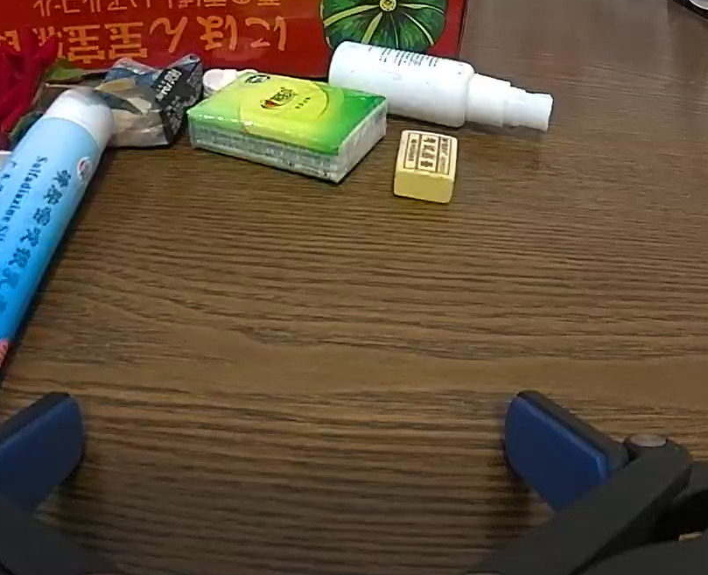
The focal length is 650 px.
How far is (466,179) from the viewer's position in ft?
0.807

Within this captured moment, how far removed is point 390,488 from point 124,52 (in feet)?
0.801

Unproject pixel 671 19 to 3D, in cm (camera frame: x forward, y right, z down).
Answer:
(45.8, 26.7, -21.4)

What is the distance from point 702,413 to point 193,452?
13.8cm

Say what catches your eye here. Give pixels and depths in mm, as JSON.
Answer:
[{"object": "red box", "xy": [164, 10], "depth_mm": 272}, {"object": "white spray bottle", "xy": [434, 84], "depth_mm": 259}, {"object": "yellow eraser", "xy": [427, 164], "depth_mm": 230}, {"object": "green tissue pack", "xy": [285, 124], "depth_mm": 231}, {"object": "table", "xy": [557, 274], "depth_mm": 207}, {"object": "crumpled wrapper", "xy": [150, 103], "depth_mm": 239}]

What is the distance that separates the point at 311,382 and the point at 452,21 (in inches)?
7.69

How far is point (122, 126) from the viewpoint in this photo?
0.786 ft

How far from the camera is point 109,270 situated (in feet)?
0.641

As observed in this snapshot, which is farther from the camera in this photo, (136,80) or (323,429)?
(136,80)

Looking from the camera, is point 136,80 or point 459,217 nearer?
point 459,217

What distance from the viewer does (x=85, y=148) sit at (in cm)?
21.2

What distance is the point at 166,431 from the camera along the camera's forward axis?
153 millimetres

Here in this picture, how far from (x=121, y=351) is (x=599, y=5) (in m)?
0.462

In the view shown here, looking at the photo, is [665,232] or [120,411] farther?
[665,232]

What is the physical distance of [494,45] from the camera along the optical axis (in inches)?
14.27

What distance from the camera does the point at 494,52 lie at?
35.3cm

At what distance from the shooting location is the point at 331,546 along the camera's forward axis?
134 mm

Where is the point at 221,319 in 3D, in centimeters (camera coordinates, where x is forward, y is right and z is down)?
(18.4, -3.8, 0.9)
